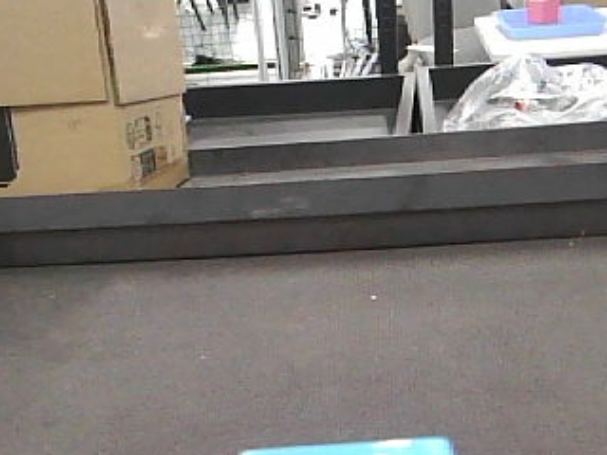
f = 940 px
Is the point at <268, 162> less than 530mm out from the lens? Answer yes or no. no
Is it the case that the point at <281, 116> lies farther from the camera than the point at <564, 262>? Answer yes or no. yes
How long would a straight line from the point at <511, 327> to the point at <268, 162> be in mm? approx. 490mm
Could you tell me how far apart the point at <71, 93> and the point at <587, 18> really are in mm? approx. 1552mm
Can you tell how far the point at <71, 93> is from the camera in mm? approx. 924mm
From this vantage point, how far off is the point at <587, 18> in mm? approx. 2161mm
